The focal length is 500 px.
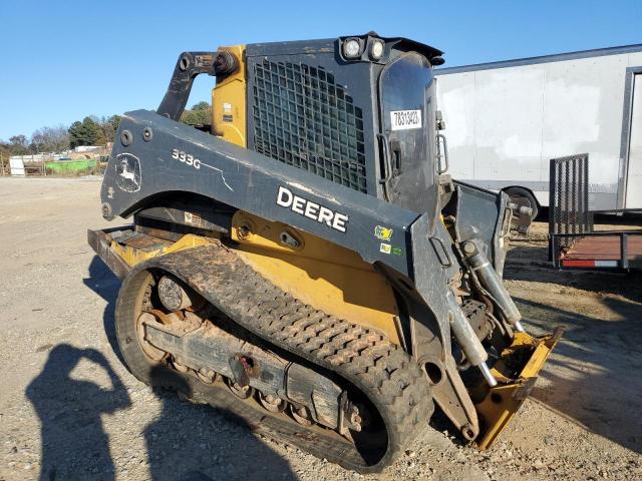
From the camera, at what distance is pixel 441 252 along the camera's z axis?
8.98 ft

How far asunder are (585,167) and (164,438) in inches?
270

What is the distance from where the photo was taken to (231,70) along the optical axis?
11.4 ft

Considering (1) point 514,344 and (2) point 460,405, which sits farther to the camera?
(1) point 514,344

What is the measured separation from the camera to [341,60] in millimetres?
2998

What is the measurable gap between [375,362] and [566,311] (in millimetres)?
3911

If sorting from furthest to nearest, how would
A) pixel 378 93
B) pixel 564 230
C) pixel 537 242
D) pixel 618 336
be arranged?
pixel 537 242 > pixel 564 230 > pixel 618 336 > pixel 378 93

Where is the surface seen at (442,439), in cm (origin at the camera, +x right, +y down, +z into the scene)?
(81, 133, 337)

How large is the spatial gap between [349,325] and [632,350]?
3.14 metres

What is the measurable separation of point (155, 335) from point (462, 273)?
2411 millimetres

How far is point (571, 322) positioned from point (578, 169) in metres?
2.79

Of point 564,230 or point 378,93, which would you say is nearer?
point 378,93

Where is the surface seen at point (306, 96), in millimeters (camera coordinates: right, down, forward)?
(-92, -911, 3193)

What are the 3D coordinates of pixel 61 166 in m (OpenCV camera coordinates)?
(-19.12, -5.44, 37.19)

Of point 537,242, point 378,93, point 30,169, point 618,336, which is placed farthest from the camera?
point 30,169

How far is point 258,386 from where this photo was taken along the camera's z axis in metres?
3.36

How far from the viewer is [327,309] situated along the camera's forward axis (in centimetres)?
329

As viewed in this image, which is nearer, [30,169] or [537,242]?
[537,242]

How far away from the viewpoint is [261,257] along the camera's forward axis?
3.51 metres

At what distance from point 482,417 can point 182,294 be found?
2190 millimetres

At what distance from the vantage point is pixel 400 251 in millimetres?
2592

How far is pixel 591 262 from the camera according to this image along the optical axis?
5961 mm

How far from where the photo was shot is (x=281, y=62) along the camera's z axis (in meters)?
3.26
